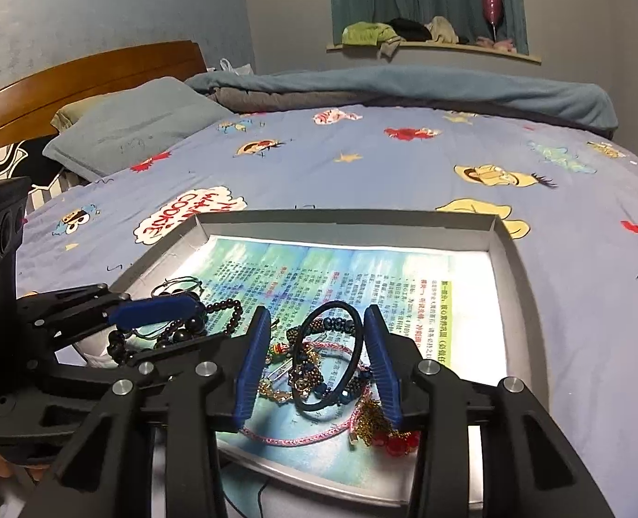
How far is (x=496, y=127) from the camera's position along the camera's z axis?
1.901ft

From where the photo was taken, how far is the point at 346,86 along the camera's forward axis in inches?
35.04

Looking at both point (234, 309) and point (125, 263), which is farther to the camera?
point (125, 263)

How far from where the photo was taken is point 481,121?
2.097 feet

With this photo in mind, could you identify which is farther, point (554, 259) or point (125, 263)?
point (125, 263)

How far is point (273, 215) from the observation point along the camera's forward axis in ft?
0.836

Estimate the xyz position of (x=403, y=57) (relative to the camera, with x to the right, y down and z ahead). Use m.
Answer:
(0.611, -1.429, 1.613)

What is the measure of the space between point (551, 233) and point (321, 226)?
0.228 m

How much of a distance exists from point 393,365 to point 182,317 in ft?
0.470

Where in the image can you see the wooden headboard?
(71,84)

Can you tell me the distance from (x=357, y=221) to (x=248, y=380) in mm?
173

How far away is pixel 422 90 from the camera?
814mm

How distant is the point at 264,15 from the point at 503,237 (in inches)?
99.27

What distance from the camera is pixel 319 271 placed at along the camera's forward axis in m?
0.225

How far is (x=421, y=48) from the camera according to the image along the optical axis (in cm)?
152.5

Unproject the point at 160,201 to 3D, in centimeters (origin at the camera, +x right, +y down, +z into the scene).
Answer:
(-26.0, -9.2, 41.3)

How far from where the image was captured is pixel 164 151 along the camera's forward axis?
0.710 meters

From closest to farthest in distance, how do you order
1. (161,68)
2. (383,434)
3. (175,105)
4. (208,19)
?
(383,434) → (175,105) → (161,68) → (208,19)
